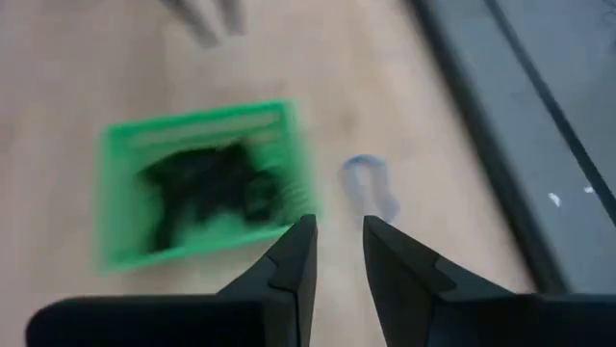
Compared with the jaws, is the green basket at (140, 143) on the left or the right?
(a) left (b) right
(a)

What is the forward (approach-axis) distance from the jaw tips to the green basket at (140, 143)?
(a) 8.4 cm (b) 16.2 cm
(b)

